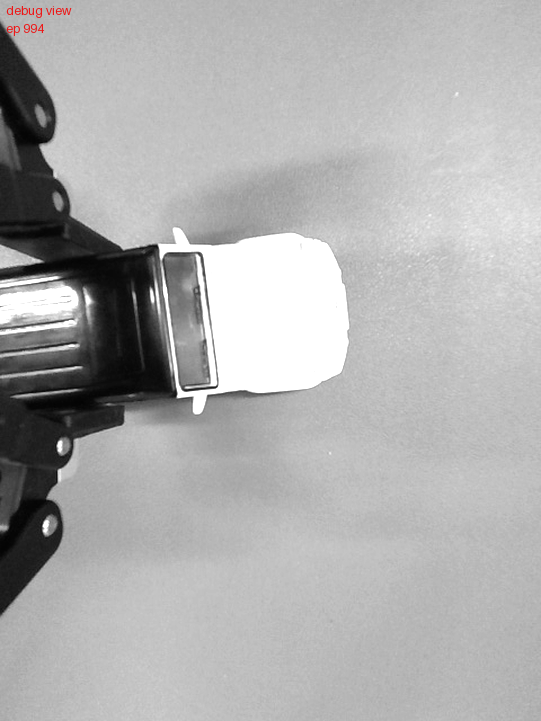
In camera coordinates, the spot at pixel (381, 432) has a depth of 17 cm.
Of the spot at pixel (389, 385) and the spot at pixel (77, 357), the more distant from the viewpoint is the spot at pixel (389, 385).
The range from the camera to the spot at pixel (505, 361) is 16 cm.
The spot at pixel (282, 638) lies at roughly 18 cm from the camera.
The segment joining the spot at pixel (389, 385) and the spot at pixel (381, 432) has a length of 2 cm.
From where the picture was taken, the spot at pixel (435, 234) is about 16 cm away.
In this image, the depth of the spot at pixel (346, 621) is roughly 18 cm.
